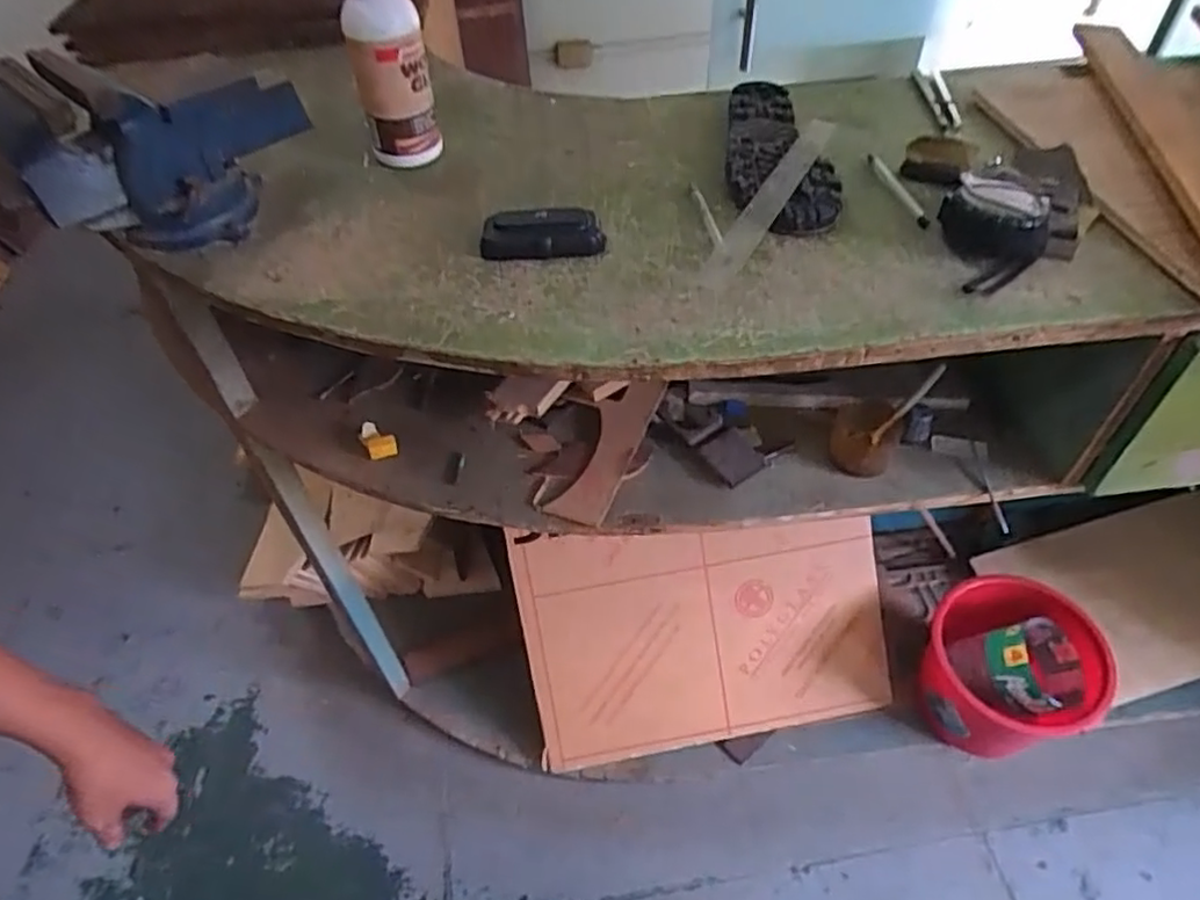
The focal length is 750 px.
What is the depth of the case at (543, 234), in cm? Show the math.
Edges: (480, 241), (605, 233)
Real size ≈ 11.1 cm
Apparent size = √((605 − 480)² + (241 − 233)²) = 125 px
Depth = focal length × real size ÷ apparent size = 750 × 11.1 ÷ 125 = 66.6 cm
